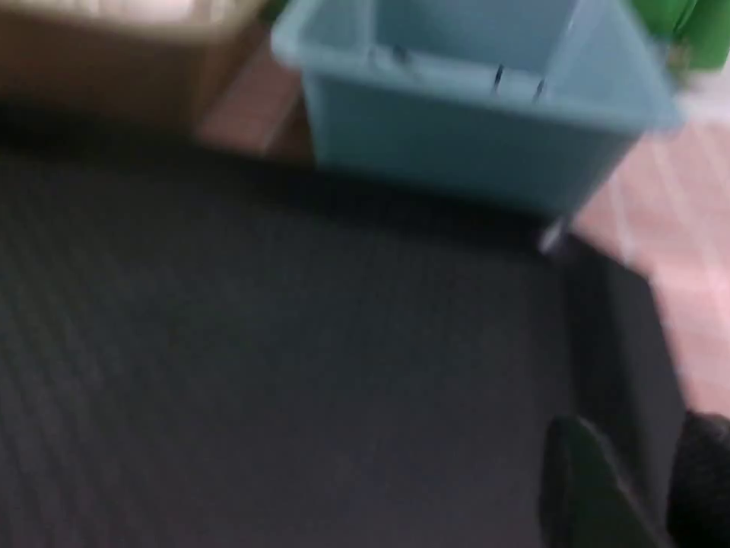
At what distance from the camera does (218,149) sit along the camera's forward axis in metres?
0.423

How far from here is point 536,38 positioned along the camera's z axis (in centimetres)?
59.7

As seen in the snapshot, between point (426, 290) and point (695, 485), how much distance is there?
0.252m

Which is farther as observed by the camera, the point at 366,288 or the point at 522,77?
the point at 522,77

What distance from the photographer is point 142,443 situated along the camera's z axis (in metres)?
0.252

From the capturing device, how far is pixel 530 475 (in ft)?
0.868

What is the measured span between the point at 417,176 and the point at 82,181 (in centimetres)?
19.1

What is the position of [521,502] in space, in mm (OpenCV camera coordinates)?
(58, 85, 254)

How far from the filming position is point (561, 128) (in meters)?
0.372

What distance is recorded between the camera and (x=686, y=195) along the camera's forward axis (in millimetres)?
513

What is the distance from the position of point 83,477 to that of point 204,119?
0.974ft

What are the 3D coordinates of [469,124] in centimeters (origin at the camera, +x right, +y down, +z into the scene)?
(5.8, -8.3, 38.2)

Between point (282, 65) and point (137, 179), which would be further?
point (282, 65)

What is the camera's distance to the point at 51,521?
22.2 cm

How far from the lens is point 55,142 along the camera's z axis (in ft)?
1.358

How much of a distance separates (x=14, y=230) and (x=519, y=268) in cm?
25.7

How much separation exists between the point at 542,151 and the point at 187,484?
0.862 feet

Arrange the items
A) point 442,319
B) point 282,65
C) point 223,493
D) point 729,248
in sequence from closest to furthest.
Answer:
point 223,493
point 442,319
point 729,248
point 282,65

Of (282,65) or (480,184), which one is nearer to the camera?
(480,184)

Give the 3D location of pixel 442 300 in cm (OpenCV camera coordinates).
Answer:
(3.9, 1.3, 34.4)

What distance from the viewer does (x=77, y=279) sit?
1.047ft

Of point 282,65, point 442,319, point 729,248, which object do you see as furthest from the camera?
point 282,65

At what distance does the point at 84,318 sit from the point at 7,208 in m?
0.096
